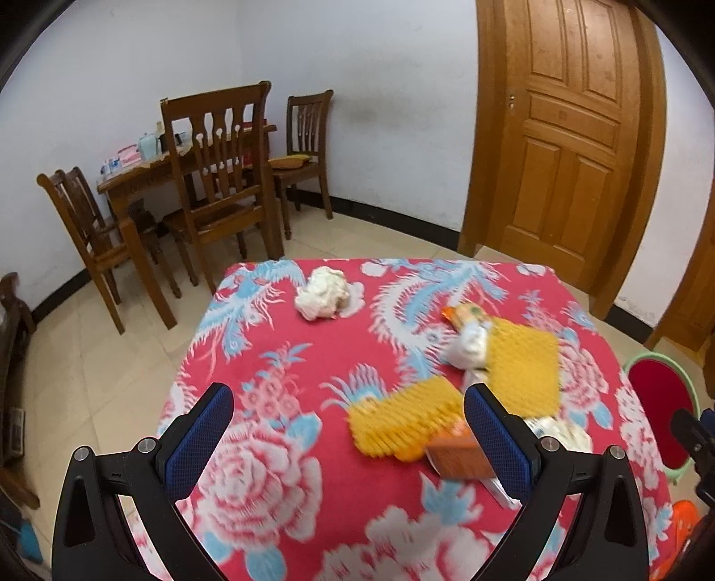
Which one is farther, camera-wise: the surface at (x=491, y=278) or the surface at (x=574, y=388)?
the surface at (x=491, y=278)

How far does the surface at (x=409, y=201) lie from the point of view of this shot (feet)? Roughly is fine.
about 5 feet

i need the depth for the surface at (x=282, y=97)
(in feet) Roughly is fine.
about 5 feet

Need to know if the surface at (x=178, y=427) is further from the camera than the surface at (x=153, y=210).
no

How far is the surface at (x=359, y=170) away from the surface at (x=574, y=388) (feet)? Roughly is fine.
about 6 feet

What's the depth of the surface at (x=359, y=170) in this frame (feet)? Roughly is fine.
about 5 feet

The surface at (x=491, y=278) from the surface at (x=153, y=210), distance (feet)? Roughly is fine.
about 8 feet

